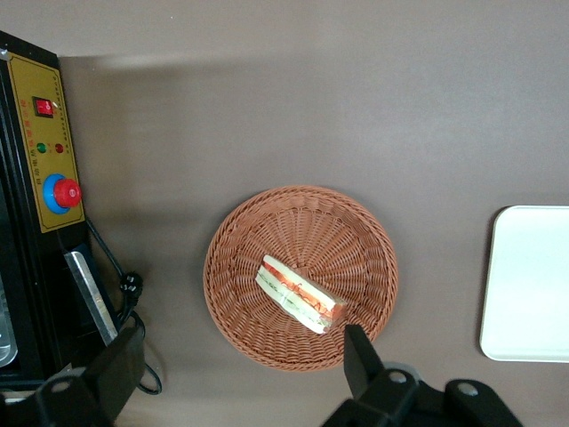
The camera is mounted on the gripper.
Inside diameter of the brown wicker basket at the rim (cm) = 27.3
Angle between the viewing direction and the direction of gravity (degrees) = 10
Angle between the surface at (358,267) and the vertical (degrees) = 87
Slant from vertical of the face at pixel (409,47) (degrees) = 90
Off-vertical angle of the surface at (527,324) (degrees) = 89
